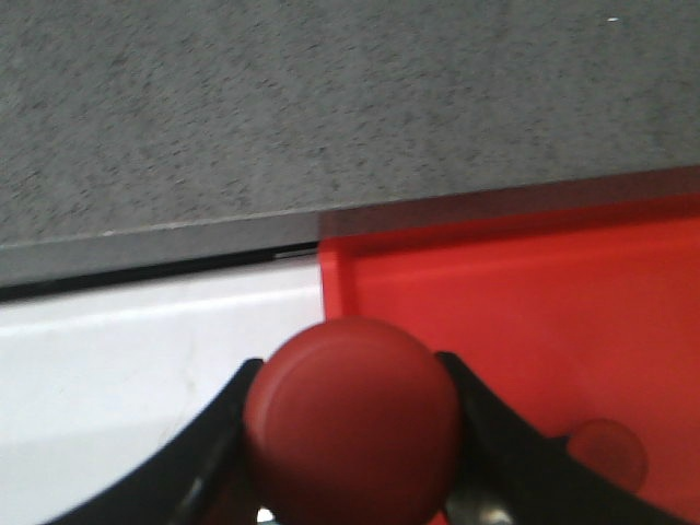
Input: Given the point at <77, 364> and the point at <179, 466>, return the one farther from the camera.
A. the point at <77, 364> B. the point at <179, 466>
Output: A
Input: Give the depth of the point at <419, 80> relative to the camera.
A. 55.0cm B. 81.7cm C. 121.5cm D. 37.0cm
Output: D
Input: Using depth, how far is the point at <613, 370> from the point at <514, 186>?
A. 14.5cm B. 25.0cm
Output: A
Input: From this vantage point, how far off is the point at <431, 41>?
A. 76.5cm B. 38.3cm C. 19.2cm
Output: B
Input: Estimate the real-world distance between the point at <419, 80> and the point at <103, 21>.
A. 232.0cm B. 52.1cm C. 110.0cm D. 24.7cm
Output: D
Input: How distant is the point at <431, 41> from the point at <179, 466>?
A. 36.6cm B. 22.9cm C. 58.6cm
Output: A
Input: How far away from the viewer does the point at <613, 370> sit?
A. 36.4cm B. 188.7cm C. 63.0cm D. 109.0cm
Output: A
